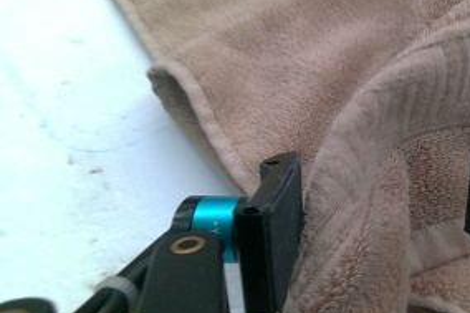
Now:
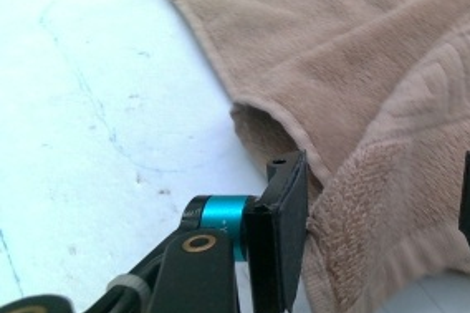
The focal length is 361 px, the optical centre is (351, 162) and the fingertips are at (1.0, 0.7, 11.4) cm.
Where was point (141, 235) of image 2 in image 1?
[73, 214]
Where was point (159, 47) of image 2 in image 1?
[92, 33]
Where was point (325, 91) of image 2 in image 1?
[239, 59]
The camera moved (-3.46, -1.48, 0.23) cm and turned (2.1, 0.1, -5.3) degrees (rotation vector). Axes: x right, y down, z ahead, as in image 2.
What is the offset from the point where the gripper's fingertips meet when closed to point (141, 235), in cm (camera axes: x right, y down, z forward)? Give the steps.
In image 1: (73, 214)
Lens distortion: small
With the camera's turn undone = (73, 214) rotated by (-2.1, -0.1, 5.3) degrees = (66, 201)
Disparity in x = 66 - 141 = -75 px
Pixels from centre = 66 - 351 = -285 px
Depth = (focal length * move right - pixels from centre * move ahead) / disparity = (361 * (-3.46) - (-285) * 0.23) / (-75) = (-1249.06 - (-65.55)) / (-75) = -1183.51 / (-75) = 15.8 cm
Right of the camera = (x - centre x) * depth / focal length = (141 - 351) * 15.8 / 361 = -9.2 cm
Down from the camera = (y - centre y) * depth / focal length = (235 - 162) * 15.8 / 361 = 3.2 cm
Offset = (right, down, depth) - fingertips = (-9.2, 3.2, 15.8) - (1.0, 0.7, 11.4) = (-10.2, 2.5, 4.4) cm
Between the fingers? no
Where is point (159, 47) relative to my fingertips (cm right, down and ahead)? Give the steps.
In image 1: (92, 33)
Lens distortion: small
With the camera's turn undone = (92, 33) rotated by (-2.1, -0.1, 5.3) degrees = (107, 25)
Disparity in x = 107 - 159 = -52 px
Pixels from centre = 107 - 351 = -244 px
Depth = (focal length * move right - pixels from centre * move ahead) / disparity = (361 * (-3.46) - (-244) * 0.23) / (-52) = (-1249.06 - (-56.12)) / (-52) = -1192.94 / (-52) = 22.9 cm
Right of the camera ~ -12.3 cm
Down from the camera ~ -7.4 cm
Offset = (right, down, depth) - fingertips = (-12.3, -7.4, 22.9) - (1.0, 0.7, 11.4) = (-13.3, -8.1, 11.5) cm
Between the fingers? no
